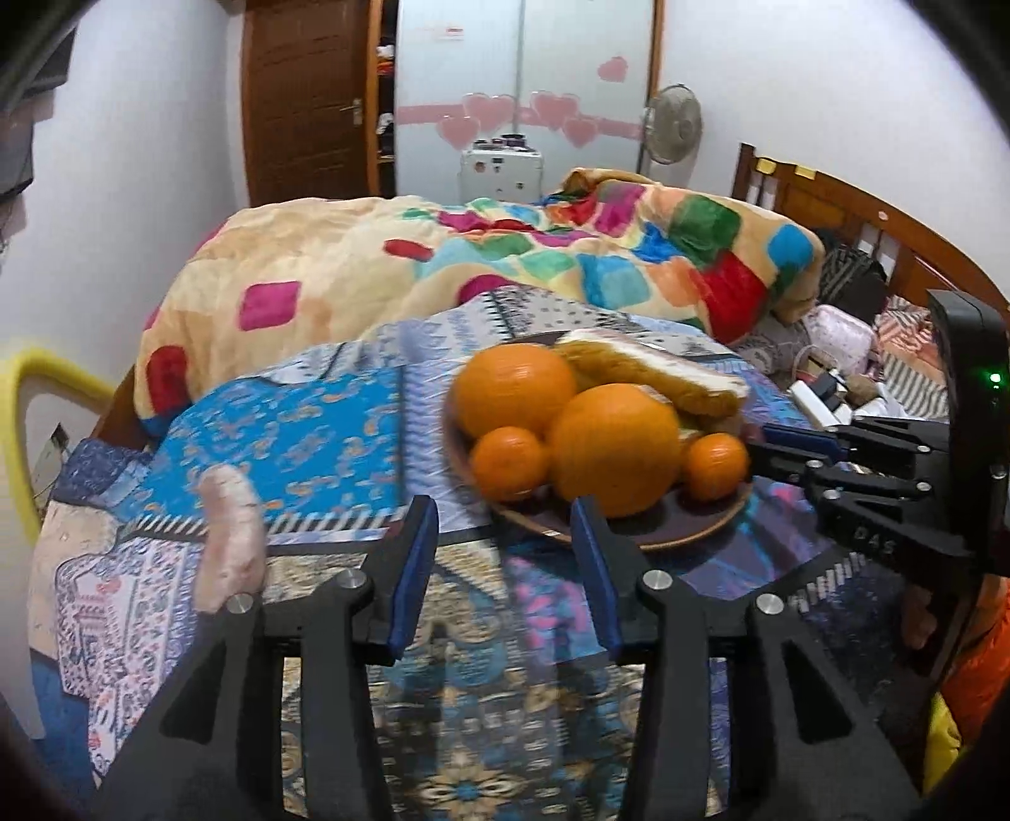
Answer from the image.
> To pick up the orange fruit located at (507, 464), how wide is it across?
~3.4 cm
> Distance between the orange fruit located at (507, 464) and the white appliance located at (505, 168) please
~165.6 cm
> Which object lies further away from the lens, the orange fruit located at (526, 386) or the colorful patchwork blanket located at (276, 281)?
The colorful patchwork blanket
